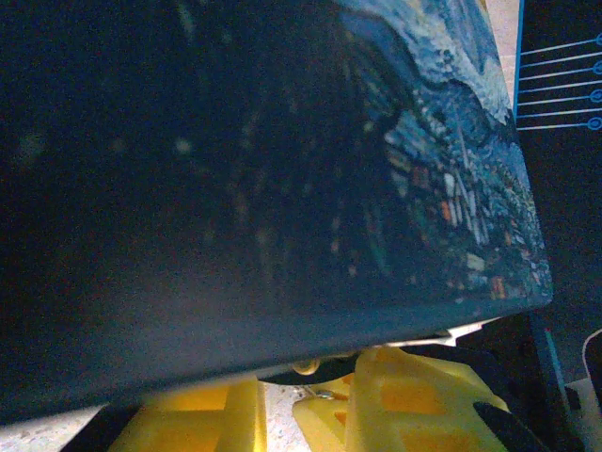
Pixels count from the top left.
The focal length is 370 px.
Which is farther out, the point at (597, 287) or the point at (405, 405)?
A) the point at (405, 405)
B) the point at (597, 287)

B

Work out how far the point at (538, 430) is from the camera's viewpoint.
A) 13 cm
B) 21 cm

A

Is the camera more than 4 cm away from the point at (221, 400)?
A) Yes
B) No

A

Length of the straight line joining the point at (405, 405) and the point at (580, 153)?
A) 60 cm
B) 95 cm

A

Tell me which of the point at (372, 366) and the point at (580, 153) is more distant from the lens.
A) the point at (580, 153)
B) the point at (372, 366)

A

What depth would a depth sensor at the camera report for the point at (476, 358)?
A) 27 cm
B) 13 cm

B

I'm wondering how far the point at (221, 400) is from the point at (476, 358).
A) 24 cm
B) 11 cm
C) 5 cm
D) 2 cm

B

